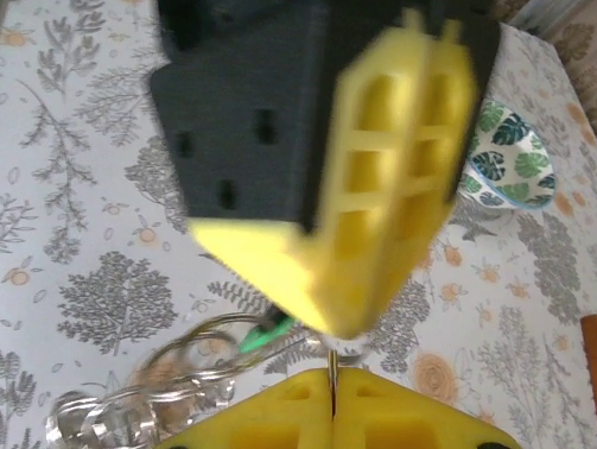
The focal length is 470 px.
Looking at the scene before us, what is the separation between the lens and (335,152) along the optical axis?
7.2 centimetres

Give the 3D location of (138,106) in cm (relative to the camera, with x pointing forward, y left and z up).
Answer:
(33.9, 11.5, 8.5)

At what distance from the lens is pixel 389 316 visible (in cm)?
35.0

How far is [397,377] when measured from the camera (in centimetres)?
33.0

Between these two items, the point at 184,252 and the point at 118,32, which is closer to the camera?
the point at 184,252

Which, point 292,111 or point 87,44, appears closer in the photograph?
point 292,111

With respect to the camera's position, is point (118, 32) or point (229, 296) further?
point (118, 32)

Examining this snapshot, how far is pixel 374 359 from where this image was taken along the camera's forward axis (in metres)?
0.328

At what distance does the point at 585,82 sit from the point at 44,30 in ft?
2.345

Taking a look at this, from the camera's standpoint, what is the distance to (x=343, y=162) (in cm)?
7.5

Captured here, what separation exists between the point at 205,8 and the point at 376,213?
51 mm

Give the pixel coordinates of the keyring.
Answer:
(133, 412)

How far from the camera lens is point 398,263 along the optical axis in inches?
3.92

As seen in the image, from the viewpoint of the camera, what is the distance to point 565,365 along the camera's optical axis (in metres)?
0.407

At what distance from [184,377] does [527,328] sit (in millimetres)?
305

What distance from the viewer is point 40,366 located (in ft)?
0.806

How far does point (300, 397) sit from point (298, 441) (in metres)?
0.012

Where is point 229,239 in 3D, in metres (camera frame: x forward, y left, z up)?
(0.085, 0.012, -0.003)
